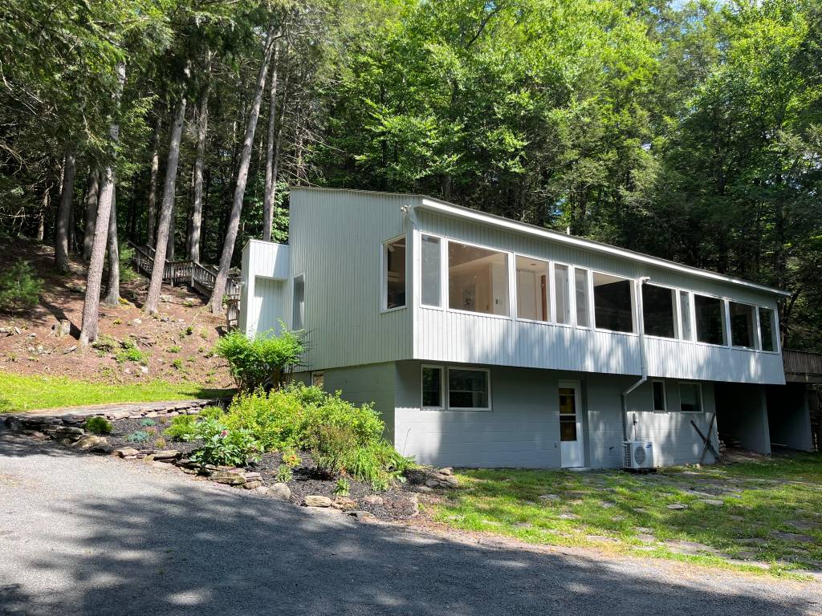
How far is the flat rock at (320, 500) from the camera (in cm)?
750.4
